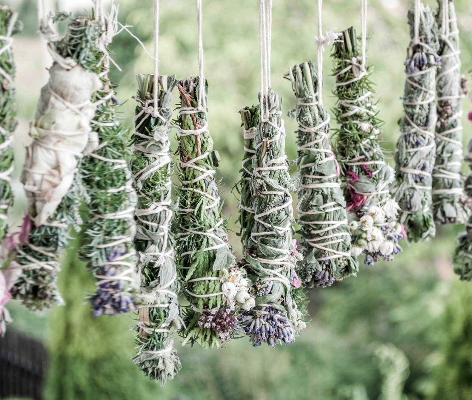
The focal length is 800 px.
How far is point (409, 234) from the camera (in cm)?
64.0
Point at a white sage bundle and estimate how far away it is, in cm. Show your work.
Position in the image: (57, 161)
Edge pixels: (33, 307), (80, 17)
Apparent size = sqrt((80 - 33)^2 + (307 - 17)^2) = 294 px
Real size ≈ 17.3 cm
Depth = focal length * real size / apparent size = 800 * 17.3 / 294 = 47.1 cm
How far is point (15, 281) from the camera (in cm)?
47.8
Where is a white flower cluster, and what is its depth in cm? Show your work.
Position in the image: (377, 229)
Edge pixels: (356, 256), (393, 200)
Apparent size = sqrt((393 - 356)^2 + (256 - 200)^2) = 67 px
Real size ≈ 5.0 cm
Depth = focal length * real size / apparent size = 800 * 5.0 / 67 = 59.7 cm
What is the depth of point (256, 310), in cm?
55.8
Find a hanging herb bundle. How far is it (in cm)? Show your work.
Position in the image: (154, 232)
Edge pixels: (152, 76), (161, 383)
Apparent size = sqrt((161 - 152)^2 + (383 - 76)^2) = 307 px
Real size ≈ 20.2 cm
Depth = focal length * real size / apparent size = 800 * 20.2 / 307 = 52.6 cm
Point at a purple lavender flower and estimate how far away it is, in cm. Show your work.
Position in the image: (268, 327)
Edge pixels: (243, 320), (293, 334)
Apparent size = sqrt((293 - 243)^2 + (334 - 320)^2) = 52 px
Real size ≈ 3.6 cm
Depth = focal length * real size / apparent size = 800 * 3.6 / 52 = 55.4 cm
